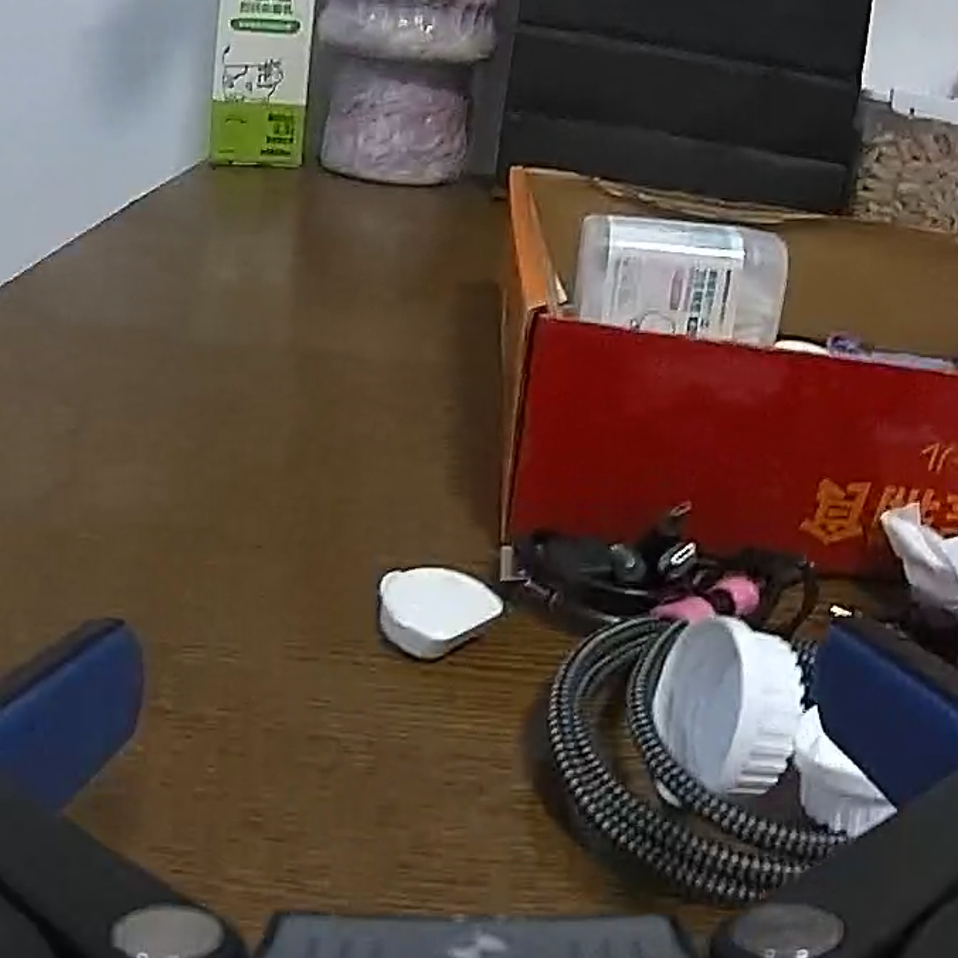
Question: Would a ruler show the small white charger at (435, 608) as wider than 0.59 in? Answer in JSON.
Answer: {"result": true}

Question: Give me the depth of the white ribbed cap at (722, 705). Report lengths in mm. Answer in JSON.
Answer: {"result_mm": 205}

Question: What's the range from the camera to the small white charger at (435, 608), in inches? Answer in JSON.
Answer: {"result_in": 10.2}

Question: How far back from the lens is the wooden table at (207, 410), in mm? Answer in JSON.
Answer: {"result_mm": 379}

